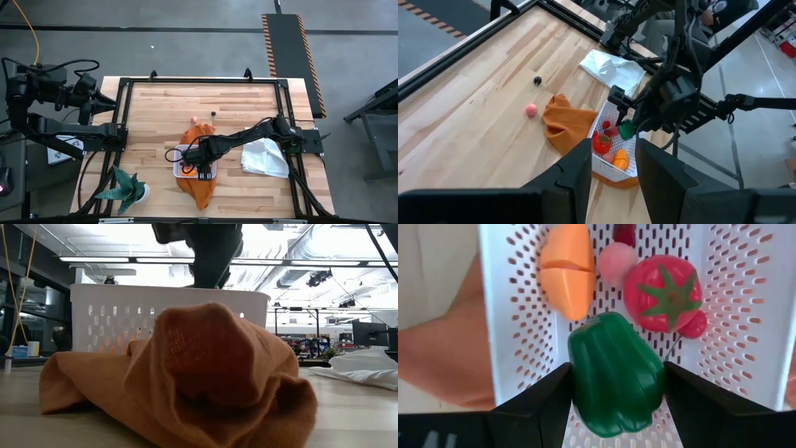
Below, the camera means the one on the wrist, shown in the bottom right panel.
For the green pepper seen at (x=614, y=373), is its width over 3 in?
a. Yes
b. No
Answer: b
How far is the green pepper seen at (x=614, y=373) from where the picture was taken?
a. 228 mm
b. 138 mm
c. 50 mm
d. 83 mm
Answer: d
